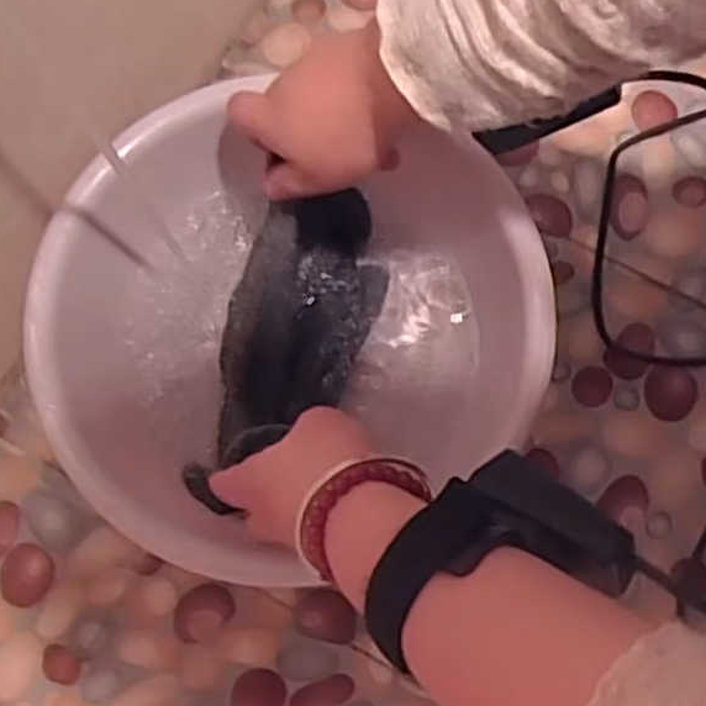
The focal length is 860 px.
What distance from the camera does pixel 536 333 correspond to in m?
0.48

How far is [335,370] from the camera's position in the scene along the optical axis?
53.4 centimetres

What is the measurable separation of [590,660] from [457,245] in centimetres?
32.8

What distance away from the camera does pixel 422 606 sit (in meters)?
0.30

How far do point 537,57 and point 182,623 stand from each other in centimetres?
38.5

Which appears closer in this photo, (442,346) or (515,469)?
(515,469)

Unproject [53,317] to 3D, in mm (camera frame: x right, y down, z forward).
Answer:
(-168, -20, 483)

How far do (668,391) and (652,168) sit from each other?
0.521 ft

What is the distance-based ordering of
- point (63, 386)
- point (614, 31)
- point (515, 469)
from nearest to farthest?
point (614, 31) → point (515, 469) → point (63, 386)

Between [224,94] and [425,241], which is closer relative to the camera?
[224,94]

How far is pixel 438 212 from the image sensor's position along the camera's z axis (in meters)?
0.55

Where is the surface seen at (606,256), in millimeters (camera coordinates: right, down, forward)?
(171, -65, 582)

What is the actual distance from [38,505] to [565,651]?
395 millimetres

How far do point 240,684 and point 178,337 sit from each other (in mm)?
216

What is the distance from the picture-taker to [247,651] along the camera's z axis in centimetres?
52.5

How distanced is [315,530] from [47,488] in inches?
10.81

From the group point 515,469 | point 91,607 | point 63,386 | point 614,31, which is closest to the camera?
point 614,31

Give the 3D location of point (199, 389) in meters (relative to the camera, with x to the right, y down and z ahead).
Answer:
(-0.096, 0.023, 0.539)

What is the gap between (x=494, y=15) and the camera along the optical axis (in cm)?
32.0

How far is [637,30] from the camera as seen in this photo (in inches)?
11.86

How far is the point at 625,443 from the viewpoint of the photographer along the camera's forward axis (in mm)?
549

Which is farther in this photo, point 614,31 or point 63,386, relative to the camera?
point 63,386

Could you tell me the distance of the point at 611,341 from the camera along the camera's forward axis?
564mm
